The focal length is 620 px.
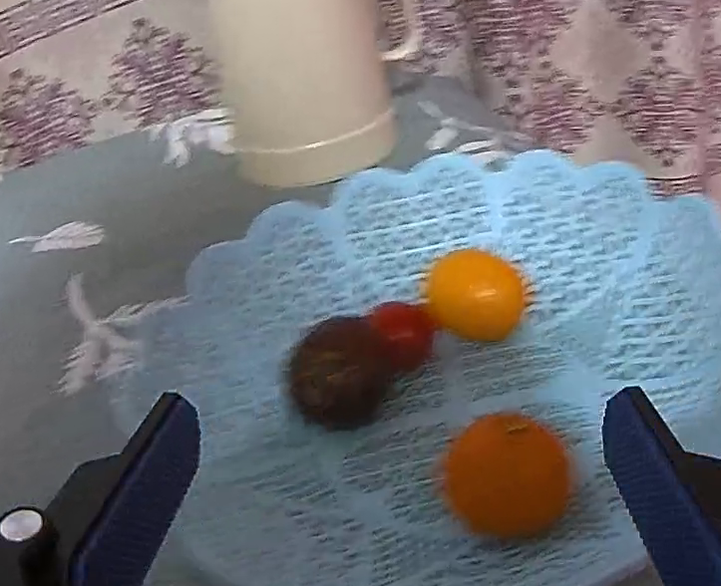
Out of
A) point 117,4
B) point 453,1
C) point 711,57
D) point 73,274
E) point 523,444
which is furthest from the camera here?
point 711,57

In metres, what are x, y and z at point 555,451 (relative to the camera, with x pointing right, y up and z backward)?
(0.055, -0.046, -0.165)

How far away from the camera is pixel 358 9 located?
37.9cm

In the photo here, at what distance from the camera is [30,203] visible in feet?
1.614

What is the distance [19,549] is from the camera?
0.220 ft

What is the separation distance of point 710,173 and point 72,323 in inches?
32.58

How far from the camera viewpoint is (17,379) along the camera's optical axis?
0.293m

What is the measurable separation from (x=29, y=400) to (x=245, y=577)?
19.7cm

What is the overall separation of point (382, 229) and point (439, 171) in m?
0.037

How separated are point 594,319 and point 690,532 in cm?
17.1

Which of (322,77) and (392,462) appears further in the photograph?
(322,77)

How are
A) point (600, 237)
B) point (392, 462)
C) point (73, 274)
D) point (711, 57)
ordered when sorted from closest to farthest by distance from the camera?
point (392, 462) → point (600, 237) → point (73, 274) → point (711, 57)

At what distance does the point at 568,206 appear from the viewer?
9.93 inches

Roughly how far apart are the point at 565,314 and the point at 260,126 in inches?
10.07

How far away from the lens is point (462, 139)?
412mm

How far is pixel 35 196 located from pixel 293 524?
0.442 m

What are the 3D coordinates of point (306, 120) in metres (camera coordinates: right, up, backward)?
(-0.037, 0.115, -0.398)

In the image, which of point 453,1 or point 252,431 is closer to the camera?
point 252,431

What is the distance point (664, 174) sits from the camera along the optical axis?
2.419ft

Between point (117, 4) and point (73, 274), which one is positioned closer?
point (73, 274)

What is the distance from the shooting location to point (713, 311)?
183mm

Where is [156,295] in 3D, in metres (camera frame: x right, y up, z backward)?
(-0.115, -0.003, -0.332)

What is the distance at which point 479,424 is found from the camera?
0.177 metres
